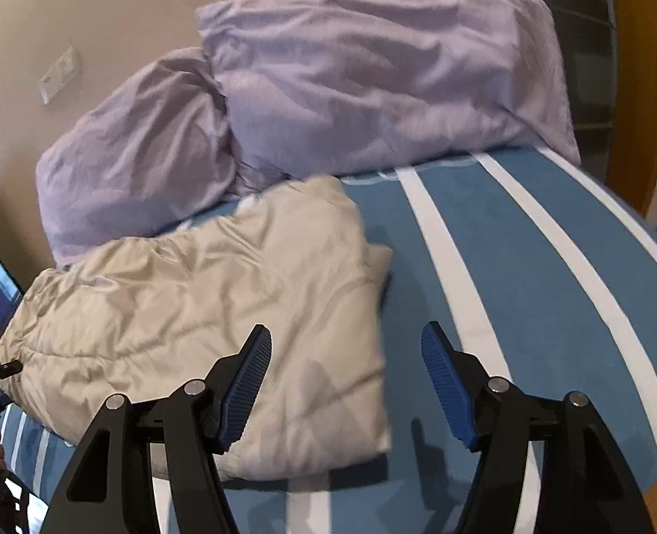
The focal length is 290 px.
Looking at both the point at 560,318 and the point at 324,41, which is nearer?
the point at 560,318

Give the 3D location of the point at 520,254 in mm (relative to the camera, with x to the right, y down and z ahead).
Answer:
(188, -11, 242)

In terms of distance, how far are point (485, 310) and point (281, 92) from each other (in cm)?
39.3

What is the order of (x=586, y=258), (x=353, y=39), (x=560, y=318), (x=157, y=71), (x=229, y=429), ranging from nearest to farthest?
(x=229, y=429) → (x=560, y=318) → (x=586, y=258) → (x=353, y=39) → (x=157, y=71)

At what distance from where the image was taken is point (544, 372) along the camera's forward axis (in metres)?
0.16

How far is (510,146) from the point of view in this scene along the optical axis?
39.7 cm

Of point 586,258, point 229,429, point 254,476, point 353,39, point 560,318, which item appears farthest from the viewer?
point 353,39

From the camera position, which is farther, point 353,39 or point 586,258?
point 353,39

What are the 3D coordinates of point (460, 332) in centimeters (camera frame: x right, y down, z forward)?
(10.2, 5.2, 20.8)

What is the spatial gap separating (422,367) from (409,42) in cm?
42.2

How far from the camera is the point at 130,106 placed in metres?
0.38

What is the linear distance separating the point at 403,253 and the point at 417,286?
0.155ft

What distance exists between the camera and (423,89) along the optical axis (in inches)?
14.34

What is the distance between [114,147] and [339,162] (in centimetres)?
42.9

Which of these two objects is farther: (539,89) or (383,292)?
(539,89)

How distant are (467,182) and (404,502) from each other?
373 millimetres

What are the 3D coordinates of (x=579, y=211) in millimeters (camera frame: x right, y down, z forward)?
(305, -64, 253)

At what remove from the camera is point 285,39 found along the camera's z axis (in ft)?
1.08

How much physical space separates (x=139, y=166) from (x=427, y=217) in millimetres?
486

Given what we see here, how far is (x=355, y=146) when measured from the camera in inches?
15.96

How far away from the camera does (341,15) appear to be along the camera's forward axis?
313 millimetres

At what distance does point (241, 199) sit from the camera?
49.1 centimetres

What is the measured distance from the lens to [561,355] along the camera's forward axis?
16.0cm
